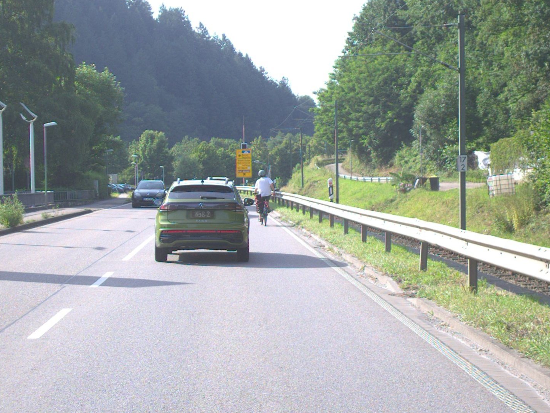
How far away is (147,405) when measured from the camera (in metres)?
8.79

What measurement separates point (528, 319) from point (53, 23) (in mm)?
66672

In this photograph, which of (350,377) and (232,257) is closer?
(350,377)

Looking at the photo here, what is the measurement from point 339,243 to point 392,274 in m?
9.48

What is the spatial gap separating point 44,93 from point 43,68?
164 cm

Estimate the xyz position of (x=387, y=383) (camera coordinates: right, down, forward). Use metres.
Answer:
(0.83, 1.29, 9.74)

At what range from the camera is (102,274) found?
2048cm

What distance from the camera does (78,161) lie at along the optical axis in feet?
259

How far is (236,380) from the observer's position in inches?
391

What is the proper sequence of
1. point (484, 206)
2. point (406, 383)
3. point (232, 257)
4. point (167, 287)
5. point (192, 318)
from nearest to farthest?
point (406, 383) < point (192, 318) < point (167, 287) < point (232, 257) < point (484, 206)

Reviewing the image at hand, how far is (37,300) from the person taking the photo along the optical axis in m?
16.2

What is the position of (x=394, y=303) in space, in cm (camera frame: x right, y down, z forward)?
(144, 116, 1586)

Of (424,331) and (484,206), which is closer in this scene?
(424,331)

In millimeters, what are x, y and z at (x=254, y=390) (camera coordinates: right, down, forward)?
(-149, 1323, 9539)

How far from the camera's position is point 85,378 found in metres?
9.98

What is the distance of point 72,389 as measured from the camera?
9380mm

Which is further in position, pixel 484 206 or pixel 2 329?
pixel 484 206

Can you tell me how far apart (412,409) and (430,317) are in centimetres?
579

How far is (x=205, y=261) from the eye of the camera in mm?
23777

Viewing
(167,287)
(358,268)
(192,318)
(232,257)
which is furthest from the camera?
(232,257)

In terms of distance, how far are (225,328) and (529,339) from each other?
322 cm

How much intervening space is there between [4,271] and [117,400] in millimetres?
12512

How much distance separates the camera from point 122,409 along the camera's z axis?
8.60 meters
